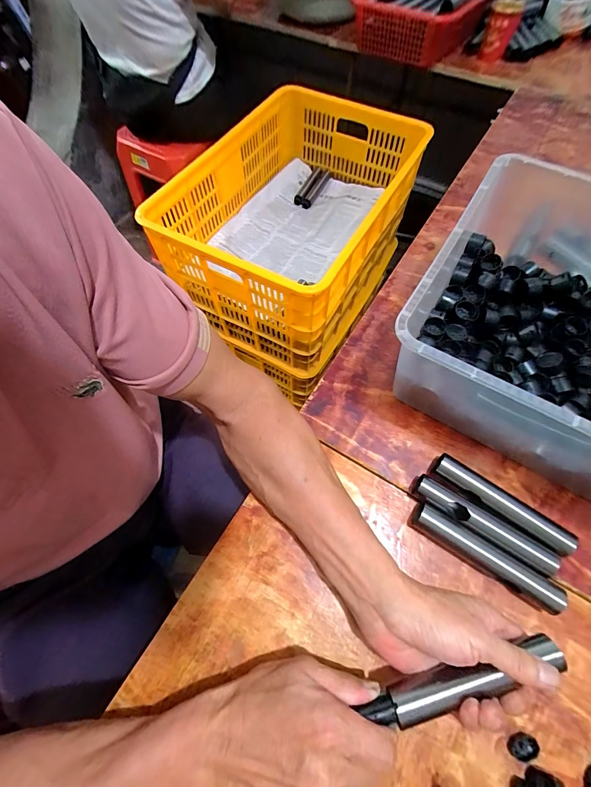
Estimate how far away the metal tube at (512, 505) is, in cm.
33.9
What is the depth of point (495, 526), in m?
0.32
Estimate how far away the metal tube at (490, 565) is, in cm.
32.0
